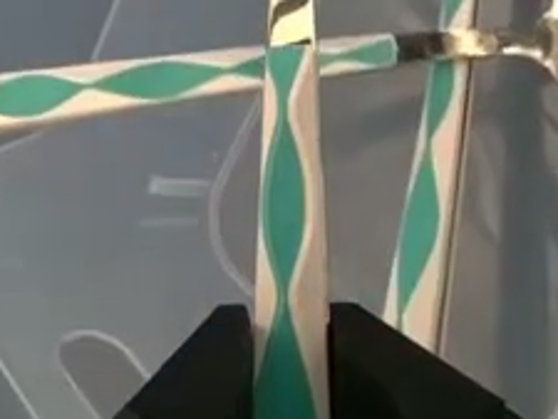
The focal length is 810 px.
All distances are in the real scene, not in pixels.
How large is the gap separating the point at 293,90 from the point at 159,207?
14.1 cm

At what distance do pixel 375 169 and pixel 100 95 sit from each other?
0.230ft

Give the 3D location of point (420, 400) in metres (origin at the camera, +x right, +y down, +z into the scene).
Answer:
(0.013, 0.018, 0.079)

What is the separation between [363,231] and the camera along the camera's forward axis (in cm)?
20.5

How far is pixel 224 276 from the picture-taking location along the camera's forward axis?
0.752ft

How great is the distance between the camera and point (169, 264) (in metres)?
0.24

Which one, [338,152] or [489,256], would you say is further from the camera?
[338,152]

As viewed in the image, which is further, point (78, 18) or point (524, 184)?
point (78, 18)

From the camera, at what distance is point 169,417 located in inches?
2.82

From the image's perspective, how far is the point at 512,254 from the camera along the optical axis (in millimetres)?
180

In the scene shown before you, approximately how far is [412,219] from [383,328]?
6.7cm

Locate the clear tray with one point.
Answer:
[78,239]

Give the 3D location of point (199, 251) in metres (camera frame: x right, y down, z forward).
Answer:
(-0.023, 0.012, 0.233)

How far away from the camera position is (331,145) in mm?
211

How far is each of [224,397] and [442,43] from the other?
0.10 metres

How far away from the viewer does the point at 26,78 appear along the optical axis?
0.19 metres

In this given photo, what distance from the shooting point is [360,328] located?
99 millimetres

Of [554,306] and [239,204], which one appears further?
[239,204]
